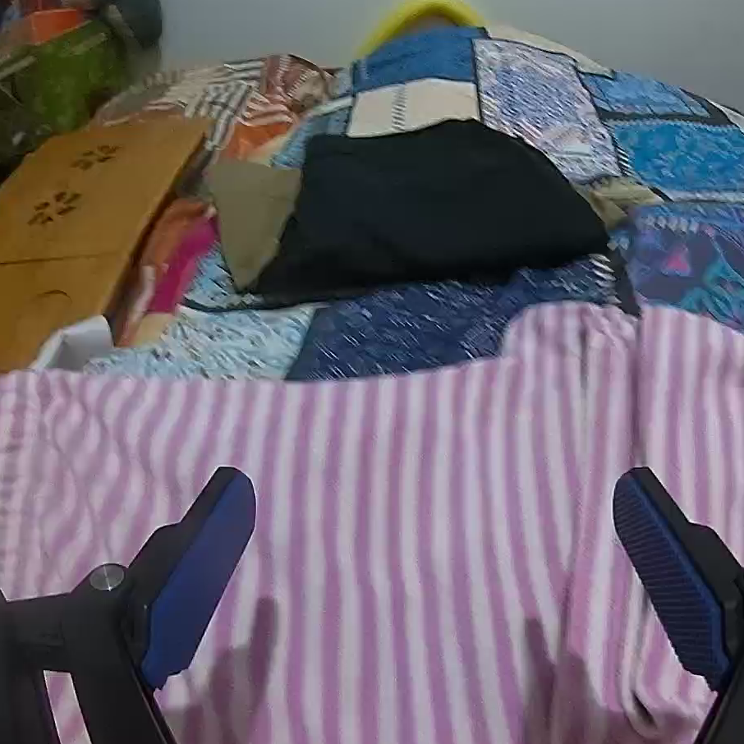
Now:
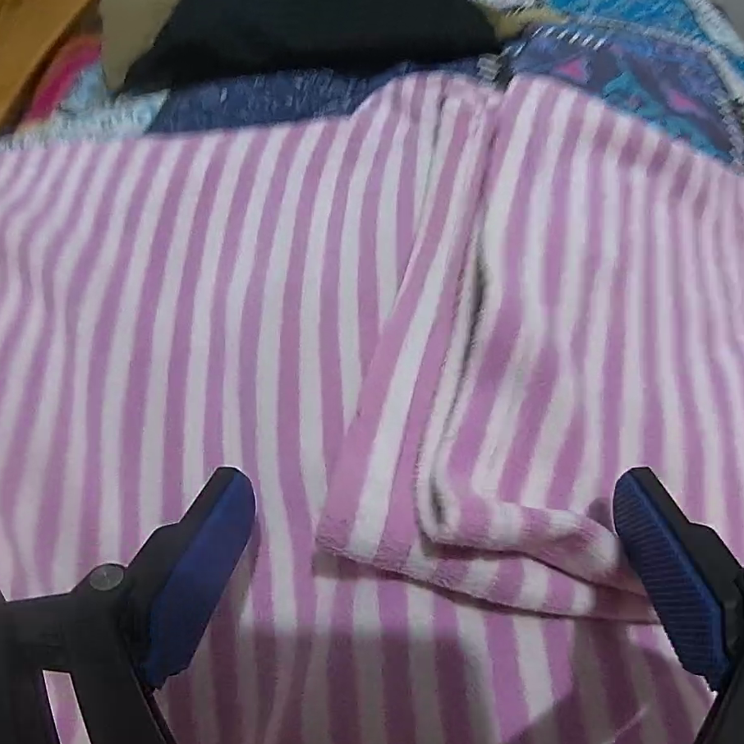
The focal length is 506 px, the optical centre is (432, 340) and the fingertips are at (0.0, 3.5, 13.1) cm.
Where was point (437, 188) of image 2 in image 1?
[594, 431]
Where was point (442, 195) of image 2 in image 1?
[599, 438]
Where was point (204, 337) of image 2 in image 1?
[418, 586]
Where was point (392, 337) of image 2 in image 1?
[583, 575]
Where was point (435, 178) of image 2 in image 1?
[591, 420]
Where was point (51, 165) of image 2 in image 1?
[228, 408]
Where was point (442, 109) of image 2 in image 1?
[585, 344]
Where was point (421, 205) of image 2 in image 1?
[582, 449]
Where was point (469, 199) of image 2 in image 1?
[624, 441]
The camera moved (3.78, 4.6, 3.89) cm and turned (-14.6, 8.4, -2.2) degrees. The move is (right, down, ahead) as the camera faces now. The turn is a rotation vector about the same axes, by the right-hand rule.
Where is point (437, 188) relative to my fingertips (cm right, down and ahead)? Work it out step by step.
In image 1: (594, 431)
Lens distortion: too large to triangulate
Depth by eye ≈ 19.0 cm
Right of the camera ≈ 0.2 cm
Down from the camera ≈ -5.9 cm
Offset = (right, down, depth) - fingertips = (0.2, -5.9, 19.0) - (0.0, 3.5, 13.1) = (0.2, -9.4, 5.9) cm
Is that point where the fingertips would close? no
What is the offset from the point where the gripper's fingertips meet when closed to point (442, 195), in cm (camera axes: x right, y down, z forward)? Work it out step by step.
In image 1: (599, 438)
Lens distortion: too large to triangulate
Depth by eye ≈ 18.7 cm
Right of the camera = (x - centre x) × depth / focal length = (442 - 432) × 18.7 / 506 = 0.4 cm
Down from the camera = (y - centre y) × depth / focal length = (195 - 340) × 18.7 / 506 = -5.4 cm
Offset = (right, down, depth) - fingertips = (0.4, -5.4, 18.7) - (0.0, 3.5, 13.1) = (0.4, -8.9, 5.6) cm
Is that point where the fingertips would close? no
